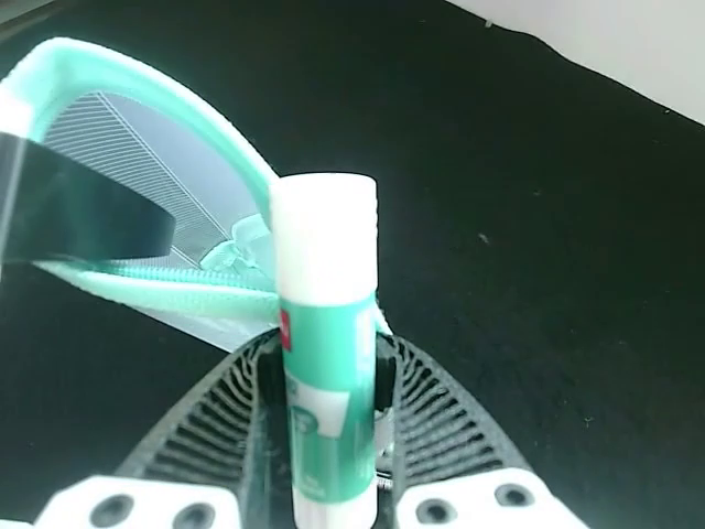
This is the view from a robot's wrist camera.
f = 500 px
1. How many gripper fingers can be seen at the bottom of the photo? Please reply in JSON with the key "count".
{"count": 2}
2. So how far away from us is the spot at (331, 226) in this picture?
102 mm
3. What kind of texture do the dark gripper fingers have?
They have a row of ridges or ribs running along them.
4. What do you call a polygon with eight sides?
An octagon
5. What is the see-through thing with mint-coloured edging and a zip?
A zippered pouch
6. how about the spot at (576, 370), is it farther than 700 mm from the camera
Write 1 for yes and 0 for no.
0
